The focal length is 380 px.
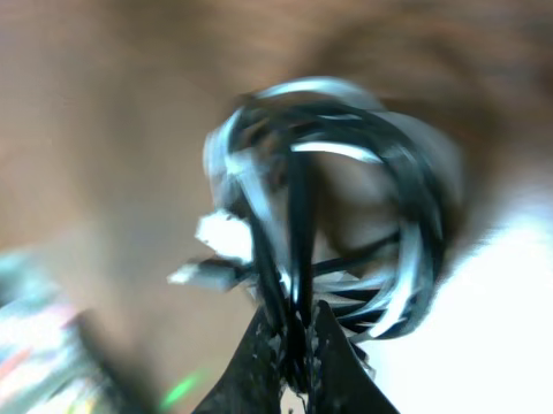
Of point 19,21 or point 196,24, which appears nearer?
point 196,24

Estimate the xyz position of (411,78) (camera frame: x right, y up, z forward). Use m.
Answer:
(0.044, 0.042, 0.121)

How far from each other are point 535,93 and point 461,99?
19mm

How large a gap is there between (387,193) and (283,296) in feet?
0.20

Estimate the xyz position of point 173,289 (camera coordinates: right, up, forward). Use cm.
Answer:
(-8.1, -6.5, 29.8)

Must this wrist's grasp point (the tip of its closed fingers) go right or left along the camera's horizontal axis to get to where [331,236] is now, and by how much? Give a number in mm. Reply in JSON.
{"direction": "right", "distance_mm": 22}

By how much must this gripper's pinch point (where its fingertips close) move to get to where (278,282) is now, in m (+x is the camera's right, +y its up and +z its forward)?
(-0.001, 0.013, 0.010)

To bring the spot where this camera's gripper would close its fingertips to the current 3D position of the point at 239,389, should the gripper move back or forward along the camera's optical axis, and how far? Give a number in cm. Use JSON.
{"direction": "back", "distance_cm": 3.5}

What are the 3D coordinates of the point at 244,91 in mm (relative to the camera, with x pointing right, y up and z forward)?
(-15, 55, 177)

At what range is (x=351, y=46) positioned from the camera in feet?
0.43

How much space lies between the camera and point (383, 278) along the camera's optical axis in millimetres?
141

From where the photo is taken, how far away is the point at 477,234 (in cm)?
12.0

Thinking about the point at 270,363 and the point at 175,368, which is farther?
the point at 175,368

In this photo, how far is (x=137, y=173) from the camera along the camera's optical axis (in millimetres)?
282

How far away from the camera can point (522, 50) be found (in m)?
0.10

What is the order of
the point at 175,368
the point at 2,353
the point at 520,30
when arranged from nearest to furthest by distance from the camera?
the point at 520,30
the point at 175,368
the point at 2,353

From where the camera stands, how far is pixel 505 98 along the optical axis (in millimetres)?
104

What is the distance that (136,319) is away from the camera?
0.38m

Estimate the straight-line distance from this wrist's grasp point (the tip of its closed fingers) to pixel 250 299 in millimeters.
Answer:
132

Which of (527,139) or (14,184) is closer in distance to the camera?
(527,139)

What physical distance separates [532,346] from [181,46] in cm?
20.5

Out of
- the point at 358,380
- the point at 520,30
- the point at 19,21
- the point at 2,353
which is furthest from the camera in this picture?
the point at 2,353

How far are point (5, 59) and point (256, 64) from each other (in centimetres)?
43.1

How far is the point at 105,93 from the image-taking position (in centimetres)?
28.1

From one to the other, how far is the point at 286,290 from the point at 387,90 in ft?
0.25

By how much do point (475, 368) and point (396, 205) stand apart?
0.219ft

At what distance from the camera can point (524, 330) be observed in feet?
0.39
